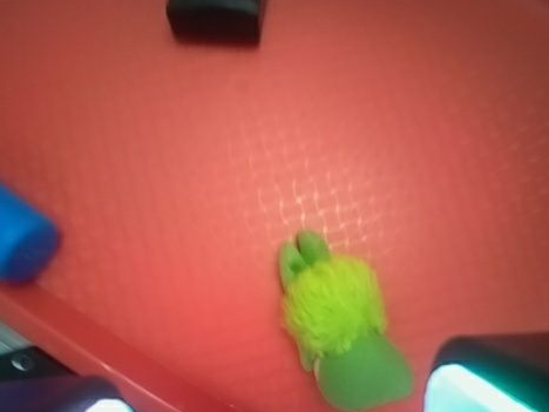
- longest side of the green animal near column 333, row 309: 77 millimeters.
- the green animal near column 333, row 309_width: 39 millimeters.
- camera-to-green animal near column 333, row 309 distance: 149 millimeters.
